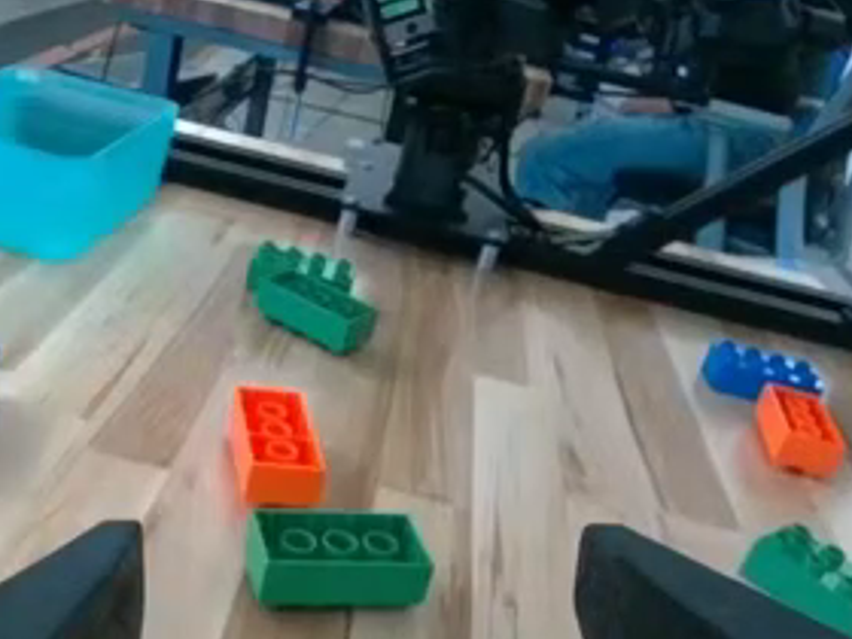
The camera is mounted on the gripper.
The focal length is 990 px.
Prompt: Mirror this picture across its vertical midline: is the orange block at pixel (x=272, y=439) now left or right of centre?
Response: Right

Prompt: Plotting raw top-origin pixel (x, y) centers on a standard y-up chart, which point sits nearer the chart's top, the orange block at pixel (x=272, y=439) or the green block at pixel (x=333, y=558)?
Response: The green block

